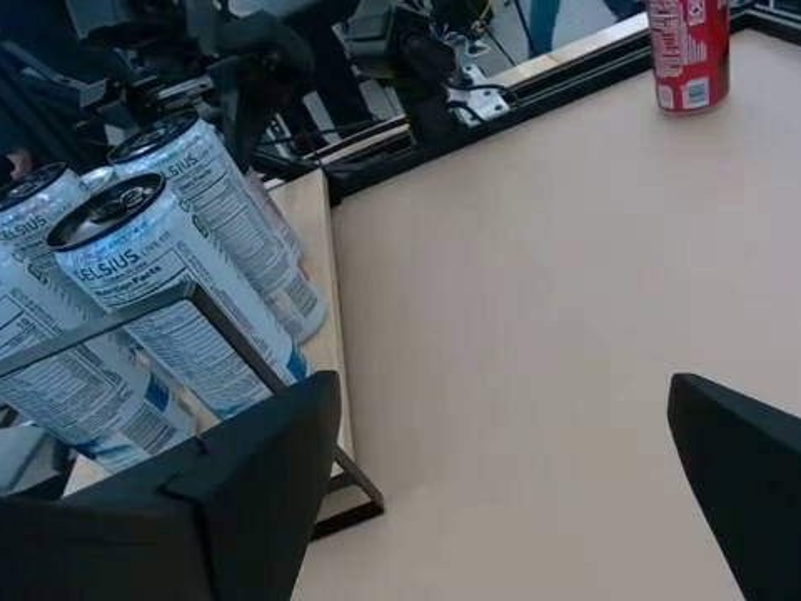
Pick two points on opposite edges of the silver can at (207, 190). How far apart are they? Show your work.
Actual span ≈ 15.2 cm
Edges: (144, 131), (324, 300)
Span in pixels = √((324 - 144)² + (300 - 131)²) = 247 px
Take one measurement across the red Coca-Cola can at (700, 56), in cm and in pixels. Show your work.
Actual span ≈ 6.3 cm
Edges: (653, 56), (728, 56)
Span in pixels = 728 - 653 = 75 px
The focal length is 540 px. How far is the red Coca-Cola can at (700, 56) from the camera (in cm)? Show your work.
Depth = focal length × actual span / span in pixels = 540 × 6.3 / 75 = 45.4 cm
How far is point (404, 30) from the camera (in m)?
0.54
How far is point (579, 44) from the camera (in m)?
0.72
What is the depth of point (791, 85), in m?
0.48
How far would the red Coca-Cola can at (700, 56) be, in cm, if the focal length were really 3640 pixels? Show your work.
Depth = focal length × actual span / span in pixels = 3640 × 6.3 / 75 = 305.8 cm
